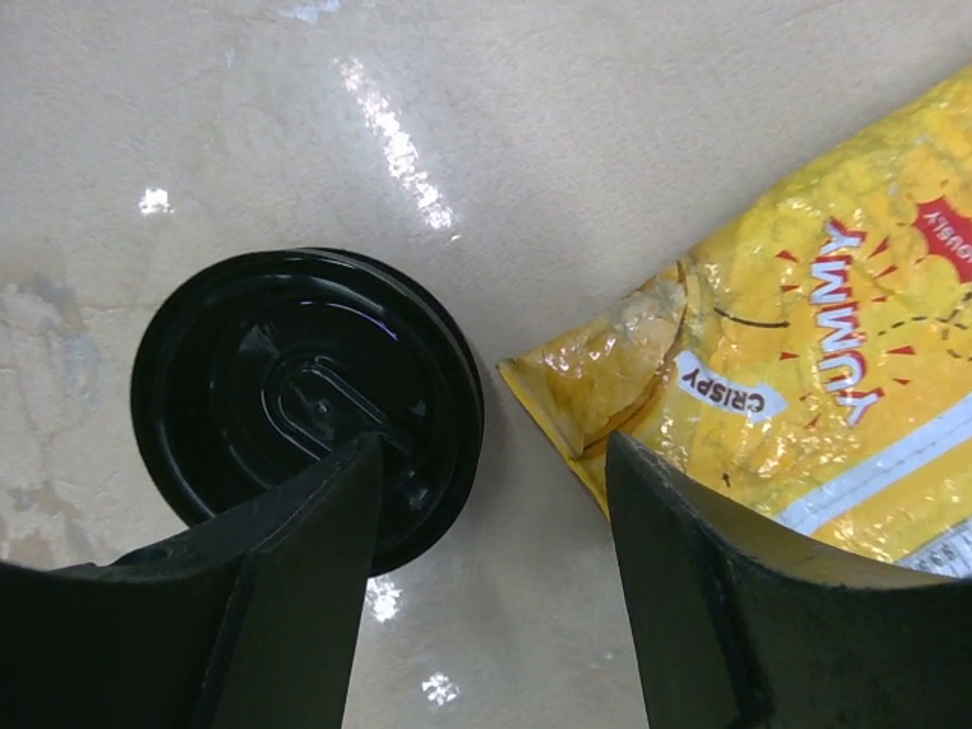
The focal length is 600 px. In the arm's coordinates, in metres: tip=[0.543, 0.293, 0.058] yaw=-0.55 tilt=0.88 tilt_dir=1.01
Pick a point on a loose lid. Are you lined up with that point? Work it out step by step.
Loose lid: at (304, 403)
Spot straight below the gripper: (492, 431)
Error right in the picture ≈ -0.051 m
Error up in the picture ≈ 0.011 m
Picture right, in the arm's axes = (cos(yaw), sin(yaw)) = (cos(-0.55), sin(-0.55)) = (0.853, -0.523)
Picture up, in the arm's axes = (-sin(yaw), cos(yaw)) = (0.523, 0.853)
Move = error right · picture right + error up · picture up = -0.051 · (0.853, -0.523) + 0.011 · (0.523, 0.853) = (-0.038, 0.036) m
New position = tip + move = (0.543, 0.293) + (-0.038, 0.036) = (0.505, 0.329) m
Distance to move = √((-0.038)² + 0.036²) = 0.052 m
Lined up (within 0.02 m)? 0.052 ≥ 0.02, so no
